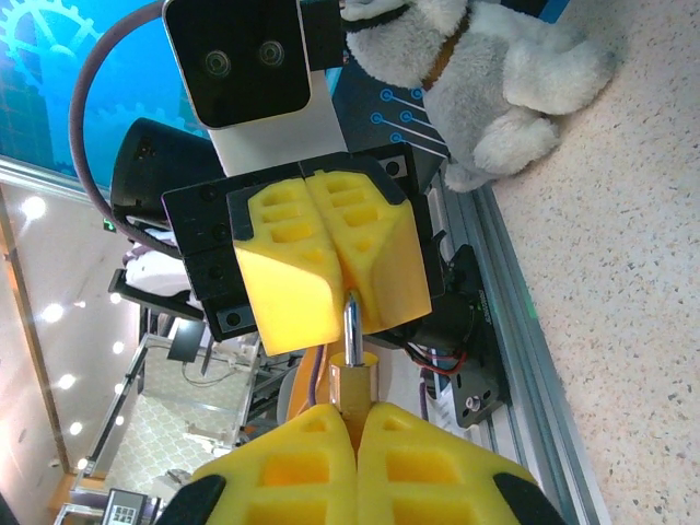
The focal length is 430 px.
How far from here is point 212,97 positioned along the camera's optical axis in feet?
0.474

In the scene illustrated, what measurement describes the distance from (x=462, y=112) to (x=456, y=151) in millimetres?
53

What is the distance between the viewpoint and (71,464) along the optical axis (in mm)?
4743

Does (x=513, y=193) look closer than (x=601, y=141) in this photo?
No

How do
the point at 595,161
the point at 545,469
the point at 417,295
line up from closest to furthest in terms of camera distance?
the point at 417,295 < the point at 545,469 < the point at 595,161

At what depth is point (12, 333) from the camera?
146.98 inches

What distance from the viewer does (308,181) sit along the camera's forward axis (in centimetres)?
14.1

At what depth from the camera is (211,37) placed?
135 mm

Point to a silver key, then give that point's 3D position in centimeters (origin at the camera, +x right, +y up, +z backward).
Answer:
(351,319), at (0.0, -1.1, -9.2)

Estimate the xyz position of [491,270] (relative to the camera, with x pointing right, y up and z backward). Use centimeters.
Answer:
(14.5, -0.4, -44.2)

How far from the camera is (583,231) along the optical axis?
0.330 metres

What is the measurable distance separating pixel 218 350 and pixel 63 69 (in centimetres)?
319.3

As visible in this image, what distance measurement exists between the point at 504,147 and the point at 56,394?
522.6cm

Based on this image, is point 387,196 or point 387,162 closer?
point 387,196

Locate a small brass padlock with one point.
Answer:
(366, 383)

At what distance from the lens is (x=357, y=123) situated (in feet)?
2.062

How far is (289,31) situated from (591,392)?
0.914 feet

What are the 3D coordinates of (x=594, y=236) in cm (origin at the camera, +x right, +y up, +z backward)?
(18.2, 2.3, -31.8)

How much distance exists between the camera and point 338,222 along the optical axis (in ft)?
0.380
